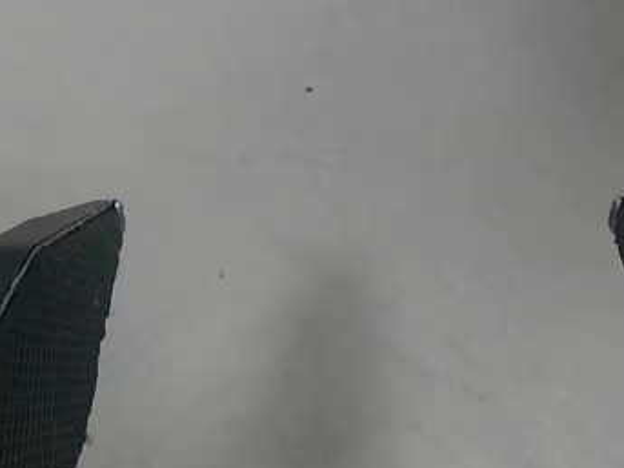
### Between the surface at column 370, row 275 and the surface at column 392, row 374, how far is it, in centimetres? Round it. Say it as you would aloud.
Two centimetres.

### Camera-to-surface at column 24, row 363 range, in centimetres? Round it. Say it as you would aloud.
Seven centimetres.

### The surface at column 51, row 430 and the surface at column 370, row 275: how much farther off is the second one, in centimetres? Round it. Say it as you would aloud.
Nine centimetres.

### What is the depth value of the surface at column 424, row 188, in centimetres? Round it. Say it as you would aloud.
Eighteen centimetres.

